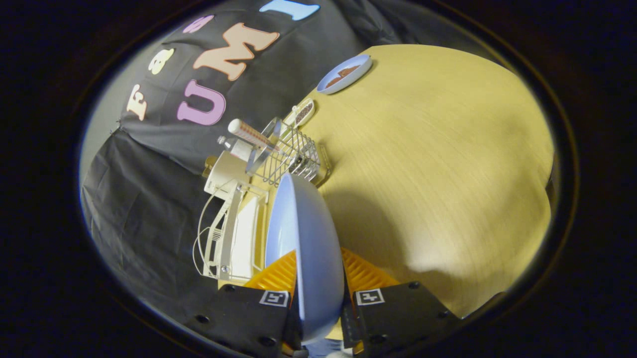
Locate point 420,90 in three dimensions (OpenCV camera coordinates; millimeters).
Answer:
(153, -171, 177)

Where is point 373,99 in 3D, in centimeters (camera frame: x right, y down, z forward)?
(9.4, -18.1, 24.9)

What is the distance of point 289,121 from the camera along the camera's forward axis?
1.610 feet

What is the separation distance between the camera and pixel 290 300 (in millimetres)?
60

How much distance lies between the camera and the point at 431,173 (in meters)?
0.133

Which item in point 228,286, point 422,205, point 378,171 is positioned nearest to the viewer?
point 228,286

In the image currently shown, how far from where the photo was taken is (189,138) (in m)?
0.708

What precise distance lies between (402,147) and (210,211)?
105.0 centimetres

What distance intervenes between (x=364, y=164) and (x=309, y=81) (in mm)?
684

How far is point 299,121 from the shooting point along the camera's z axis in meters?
0.406

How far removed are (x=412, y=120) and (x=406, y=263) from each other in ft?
0.616

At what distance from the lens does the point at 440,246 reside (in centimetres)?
9.9

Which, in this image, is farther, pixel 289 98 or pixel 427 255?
pixel 289 98

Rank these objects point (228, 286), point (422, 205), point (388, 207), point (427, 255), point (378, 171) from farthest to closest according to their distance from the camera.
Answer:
point (378, 171) > point (388, 207) > point (422, 205) > point (427, 255) > point (228, 286)

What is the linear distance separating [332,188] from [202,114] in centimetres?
92.1

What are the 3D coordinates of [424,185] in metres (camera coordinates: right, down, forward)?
(0.097, 0.000, 0.134)

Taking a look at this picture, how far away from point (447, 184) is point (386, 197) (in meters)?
0.065

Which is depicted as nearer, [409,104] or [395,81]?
[409,104]

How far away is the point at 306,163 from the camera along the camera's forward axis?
22.4 centimetres

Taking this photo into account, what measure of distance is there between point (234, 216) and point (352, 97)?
370 millimetres

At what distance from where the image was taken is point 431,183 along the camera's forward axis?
0.130 metres

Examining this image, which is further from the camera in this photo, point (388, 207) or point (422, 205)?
point (388, 207)

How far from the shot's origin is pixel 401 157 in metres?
0.166
